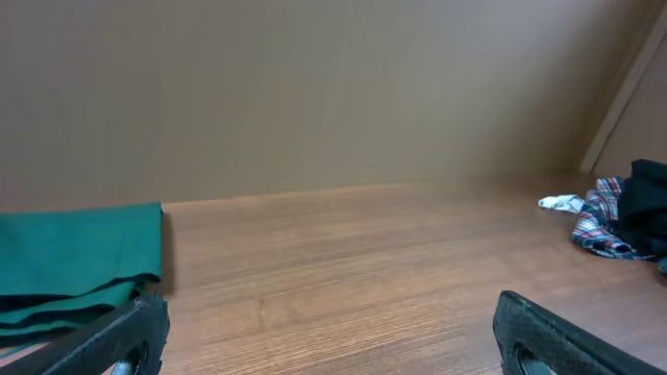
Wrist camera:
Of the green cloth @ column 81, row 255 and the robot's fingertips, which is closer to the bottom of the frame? the robot's fingertips
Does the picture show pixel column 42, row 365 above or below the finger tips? below
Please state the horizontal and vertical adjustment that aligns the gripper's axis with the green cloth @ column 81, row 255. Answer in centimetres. 30.6 centimetres to the left / 17.9 centimetres down
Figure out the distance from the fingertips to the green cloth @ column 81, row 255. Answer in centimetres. ~43.7 centimetres
